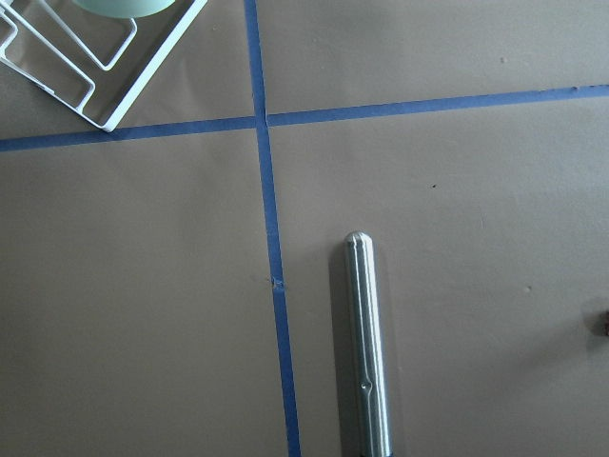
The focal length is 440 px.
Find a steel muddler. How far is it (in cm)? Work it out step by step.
Pixel: (367, 351)
Opposite edges: (354, 346), (381, 343)
Span in the image = √((381 − 354)² + (346 − 343)²) = 27 px
Real span ≈ 2.1 cm
Depth = focal length × real span / span in the image = 440 × 2.1 / 27 = 34.2 cm
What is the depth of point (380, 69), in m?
0.37
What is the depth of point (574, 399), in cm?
36.5
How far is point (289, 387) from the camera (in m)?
0.36
